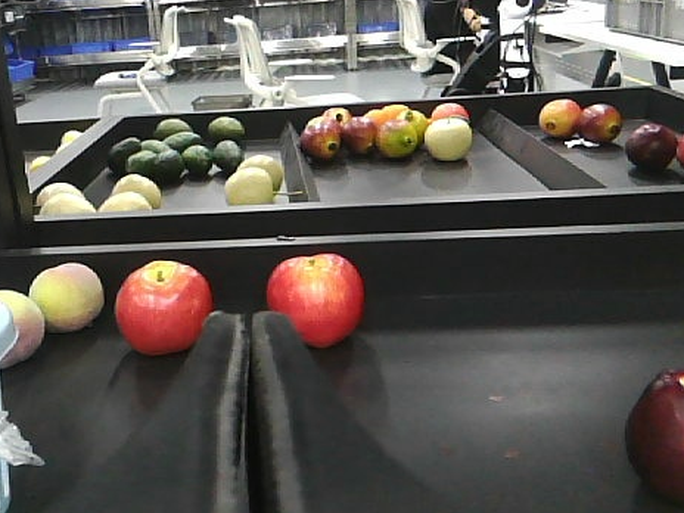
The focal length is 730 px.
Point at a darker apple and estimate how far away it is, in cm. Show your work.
Position in the image: (675, 437)
Opposite edges: (672, 372), (672, 500)
Size in pixels = 500 - 372 = 128 px
Real size ≈ 8.2 cm
Distance from the camera = focal length × real size / size in pixels = 730 × 8.2 / 128 = 46.8 cm
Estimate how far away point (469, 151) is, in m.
1.420
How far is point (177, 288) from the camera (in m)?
0.719
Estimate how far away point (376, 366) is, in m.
0.693
